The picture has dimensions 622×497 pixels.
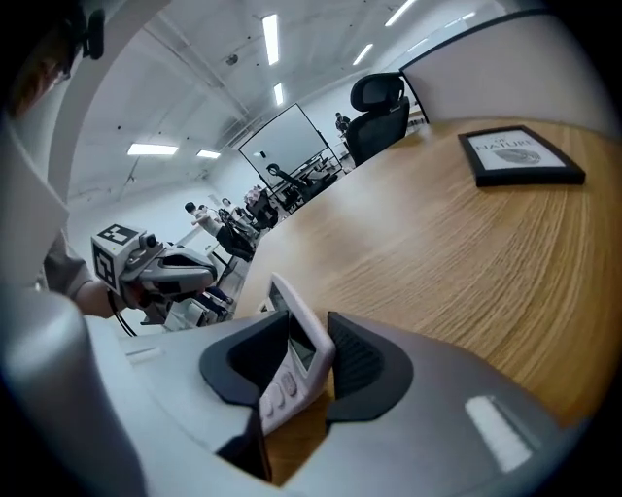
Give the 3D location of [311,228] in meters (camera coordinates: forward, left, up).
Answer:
(0.316, -0.001, 0.031)

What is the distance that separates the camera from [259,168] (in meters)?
2.271

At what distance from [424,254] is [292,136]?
8.760ft

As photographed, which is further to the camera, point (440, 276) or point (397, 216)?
point (397, 216)

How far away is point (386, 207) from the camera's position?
204 mm

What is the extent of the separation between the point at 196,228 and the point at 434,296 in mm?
4974

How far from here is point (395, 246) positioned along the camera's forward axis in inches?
5.77

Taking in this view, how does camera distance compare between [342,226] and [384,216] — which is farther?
[342,226]

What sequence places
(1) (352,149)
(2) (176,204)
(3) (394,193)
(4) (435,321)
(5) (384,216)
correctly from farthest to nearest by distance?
(2) (176,204), (1) (352,149), (3) (394,193), (5) (384,216), (4) (435,321)

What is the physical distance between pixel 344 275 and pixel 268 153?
2.638m

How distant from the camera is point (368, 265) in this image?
152 mm

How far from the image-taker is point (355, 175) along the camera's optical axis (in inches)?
16.00

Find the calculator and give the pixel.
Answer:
(291, 374)

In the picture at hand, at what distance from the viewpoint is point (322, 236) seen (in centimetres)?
26.0

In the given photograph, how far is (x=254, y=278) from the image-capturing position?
0.314m

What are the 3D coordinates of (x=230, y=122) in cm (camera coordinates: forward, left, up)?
(355.9, 256.8, 386.6)

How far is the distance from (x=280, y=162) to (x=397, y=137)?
2.041 meters

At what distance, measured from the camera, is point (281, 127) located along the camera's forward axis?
199.5 centimetres
